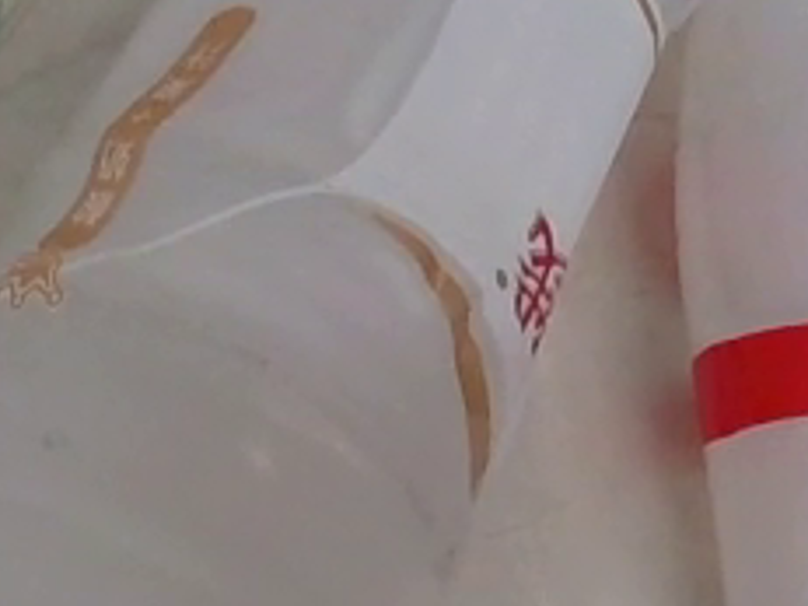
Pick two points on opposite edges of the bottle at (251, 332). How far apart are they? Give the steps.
Actual size ≈ 5.4 cm
Edge pixels: (71, 211), (481, 486)
Size in the image = √((481 - 71)² + (486 - 211)²) = 494 px
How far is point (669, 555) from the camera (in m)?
0.224
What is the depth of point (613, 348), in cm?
23.3
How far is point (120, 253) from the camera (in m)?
0.140
